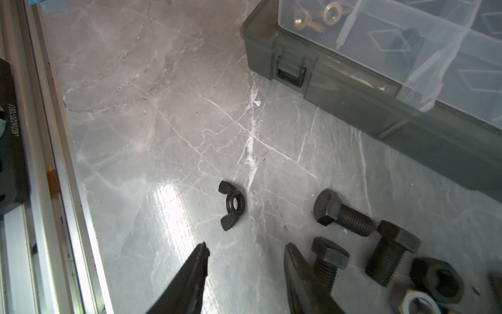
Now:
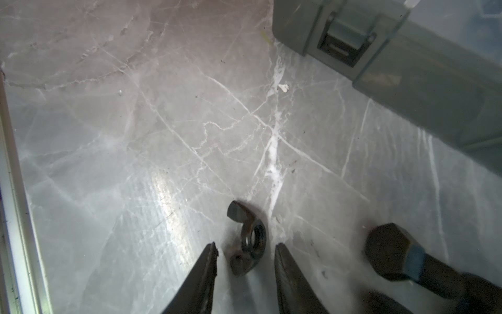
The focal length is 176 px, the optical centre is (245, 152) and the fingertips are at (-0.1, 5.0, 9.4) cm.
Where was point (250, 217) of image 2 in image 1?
[232, 188]
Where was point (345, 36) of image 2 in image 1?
[288, 70]
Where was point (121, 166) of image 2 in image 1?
[146, 162]
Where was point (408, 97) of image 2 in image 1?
[336, 106]
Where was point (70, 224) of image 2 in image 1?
[112, 202]
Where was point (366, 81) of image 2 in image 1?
[309, 97]
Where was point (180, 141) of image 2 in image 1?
[186, 143]
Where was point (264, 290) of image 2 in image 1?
[245, 240]
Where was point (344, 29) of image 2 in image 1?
[287, 66]
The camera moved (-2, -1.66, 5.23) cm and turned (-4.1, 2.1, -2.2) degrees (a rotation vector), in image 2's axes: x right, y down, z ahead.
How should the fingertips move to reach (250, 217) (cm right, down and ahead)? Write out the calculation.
In image 1: (232, 188)
Lens distortion: small
Without the rotation = (232, 188) rotated by (4.1, -2.1, 2.2) degrees = (225, 175)
Disparity in y = 175 − 217 = -42 px
Pixels from centre = 175 − 152 = 23 px
Depth = (focal length × move down − pixels from centre × move ahead) ÷ disparity = (176 × (-1.66) − 23 × 5.23) ÷ (-42) = (-292.16 − 120.29) ÷ (-42) = -412.45 ÷ (-42) = 9.8 cm
Right of the camera ≈ 0.3 cm
Down from the camera ≈ 3.4 cm
From the fingertips = (right, down, depth) − fingertips = (0.3, 3.4, 9.8) − (-0.1, 5.0, 9.4) = (0.4, -1.6, 0.4) cm
Would the fingertips close on that exact spot? maybe
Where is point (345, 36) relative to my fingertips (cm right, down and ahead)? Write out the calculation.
In image 1: (288, 70)
Lens distortion: small
Without the rotation = (288, 70) rotated by (4.1, -2.1, 2.2) degrees = (286, 57)
Disparity in x = 286 − 345 = -59 px
Pixels from centre = 286 − 245 = 41 px
Depth = (focal length × move right − pixels from centre × move ahead) ÷ disparity = (176 × (-2) − 41 × 5.23) ÷ (-59) = (-352 − 214.43) ÷ (-59) = -566.43 ÷ (-59) = 9.6 cm
Right of the camera ≈ 5.5 cm
Down from the camera ≈ -5.9 cm
From the fingertips = (right, down, depth) − fingertips = (5.5, -5.9, 9.6) − (-0.1, 5.0, 9.4) = (5.6, -10.9, 0.2) cm
Would the fingertips close on that exact spot? no
